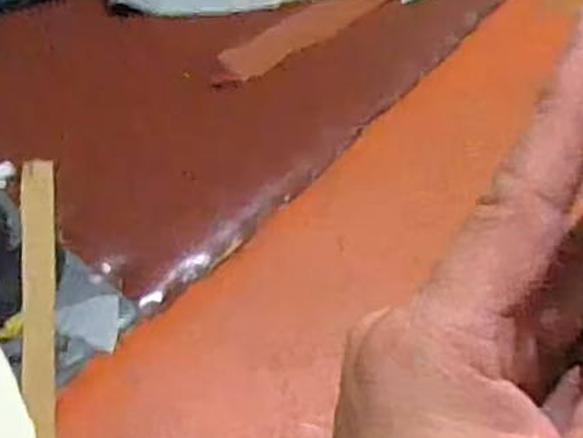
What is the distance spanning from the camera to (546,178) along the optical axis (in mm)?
196

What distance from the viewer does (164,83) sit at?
99.1 centimetres

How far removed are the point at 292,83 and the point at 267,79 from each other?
0.028 m

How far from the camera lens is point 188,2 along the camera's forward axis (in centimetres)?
103.9

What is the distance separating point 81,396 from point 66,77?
403 mm

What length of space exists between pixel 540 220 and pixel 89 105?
828 millimetres

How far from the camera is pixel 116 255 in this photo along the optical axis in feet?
2.752

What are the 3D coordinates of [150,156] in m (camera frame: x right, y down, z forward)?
(-0.149, -0.066, 0.928)

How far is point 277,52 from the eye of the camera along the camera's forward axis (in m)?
1.029

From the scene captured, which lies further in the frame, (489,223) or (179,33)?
(179,33)

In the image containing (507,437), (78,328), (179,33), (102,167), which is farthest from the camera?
(179,33)

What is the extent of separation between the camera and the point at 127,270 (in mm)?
833

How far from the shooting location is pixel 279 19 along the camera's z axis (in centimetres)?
105.4

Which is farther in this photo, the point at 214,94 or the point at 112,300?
the point at 214,94

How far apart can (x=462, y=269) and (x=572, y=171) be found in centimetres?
3.1

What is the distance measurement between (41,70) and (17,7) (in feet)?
0.331

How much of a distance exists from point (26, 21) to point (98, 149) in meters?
0.219

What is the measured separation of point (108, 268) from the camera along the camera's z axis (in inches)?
32.66

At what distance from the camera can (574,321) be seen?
217mm

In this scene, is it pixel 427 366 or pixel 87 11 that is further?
pixel 87 11

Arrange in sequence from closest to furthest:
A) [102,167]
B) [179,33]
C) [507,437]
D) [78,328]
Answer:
[507,437], [78,328], [102,167], [179,33]

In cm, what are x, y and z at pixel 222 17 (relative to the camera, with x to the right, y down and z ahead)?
(-8.2, -24.1, 104.6)

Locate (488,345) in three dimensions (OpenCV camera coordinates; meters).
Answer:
(0.041, 0.026, 0.194)
